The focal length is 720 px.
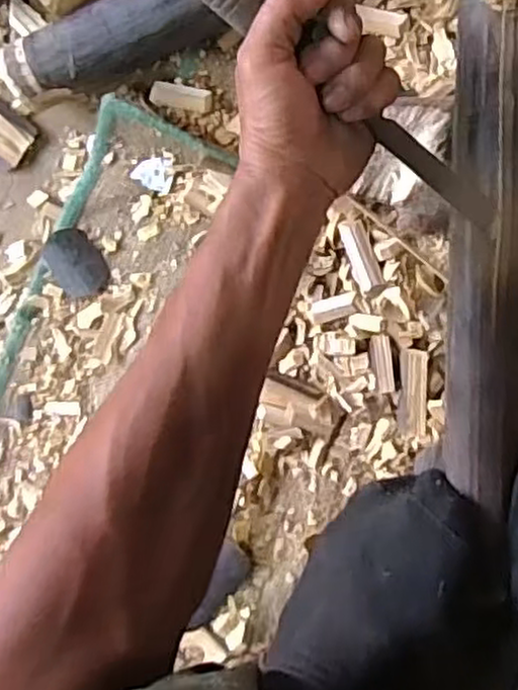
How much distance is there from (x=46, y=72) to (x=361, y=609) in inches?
16.61

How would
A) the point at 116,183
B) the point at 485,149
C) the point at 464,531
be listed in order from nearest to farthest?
the point at 485,149 < the point at 464,531 < the point at 116,183

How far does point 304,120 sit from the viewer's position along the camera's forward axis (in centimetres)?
37.0

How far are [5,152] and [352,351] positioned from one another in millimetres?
316

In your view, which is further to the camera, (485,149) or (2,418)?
(2,418)

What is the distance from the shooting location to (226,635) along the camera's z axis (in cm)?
58.1

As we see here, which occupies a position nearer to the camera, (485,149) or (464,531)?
(485,149)

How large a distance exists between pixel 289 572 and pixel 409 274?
0.233m

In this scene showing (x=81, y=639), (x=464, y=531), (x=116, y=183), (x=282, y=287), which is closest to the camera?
(x=81, y=639)

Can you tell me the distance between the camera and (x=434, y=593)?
48.8 cm

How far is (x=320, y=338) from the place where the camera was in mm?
547

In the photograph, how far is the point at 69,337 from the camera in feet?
1.905

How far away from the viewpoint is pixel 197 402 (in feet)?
1.162

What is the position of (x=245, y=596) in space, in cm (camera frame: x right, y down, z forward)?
(-0.7, 17.3, 58.0)

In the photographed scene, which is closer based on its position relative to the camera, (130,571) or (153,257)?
(130,571)

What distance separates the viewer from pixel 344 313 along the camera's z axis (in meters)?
0.542

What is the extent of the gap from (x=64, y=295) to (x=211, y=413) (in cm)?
26.3

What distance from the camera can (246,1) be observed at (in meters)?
0.368

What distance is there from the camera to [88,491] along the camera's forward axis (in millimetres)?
333

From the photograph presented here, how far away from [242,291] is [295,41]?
0.137m

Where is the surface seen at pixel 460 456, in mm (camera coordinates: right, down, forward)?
(133, 69, 493)

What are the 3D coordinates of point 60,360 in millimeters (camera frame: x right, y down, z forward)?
(-151, 6, 584)
